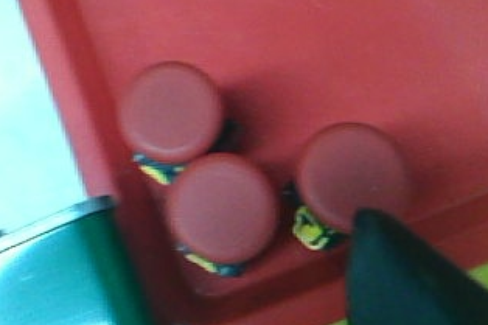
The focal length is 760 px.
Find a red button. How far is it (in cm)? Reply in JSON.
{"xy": [219, 201], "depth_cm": 26.1}
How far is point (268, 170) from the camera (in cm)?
33.7
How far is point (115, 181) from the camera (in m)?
0.318
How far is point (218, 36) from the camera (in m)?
0.359
